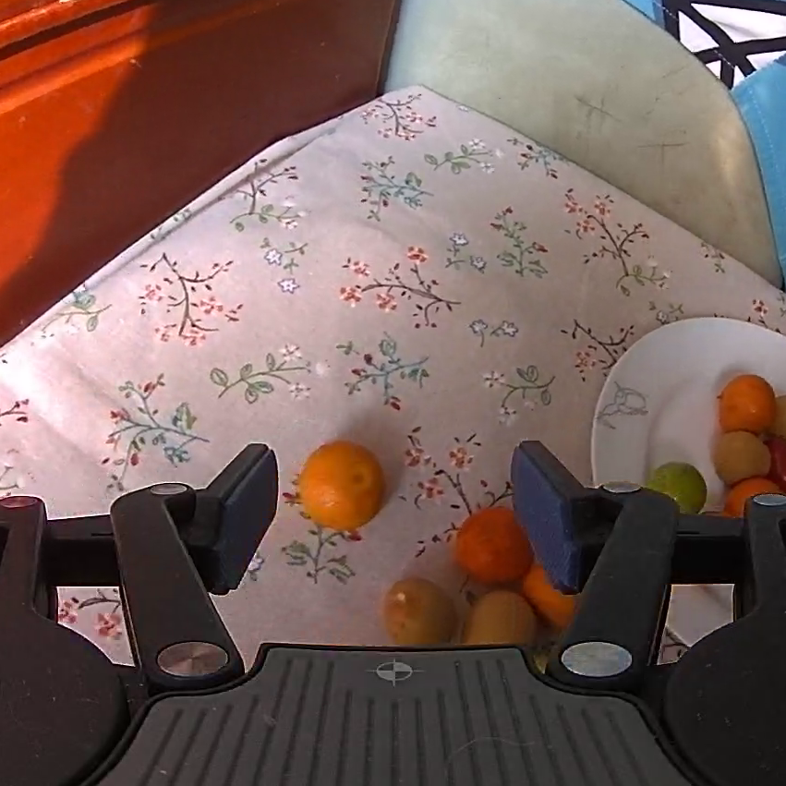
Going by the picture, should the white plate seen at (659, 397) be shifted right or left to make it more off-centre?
right
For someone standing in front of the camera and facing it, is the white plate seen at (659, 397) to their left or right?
left
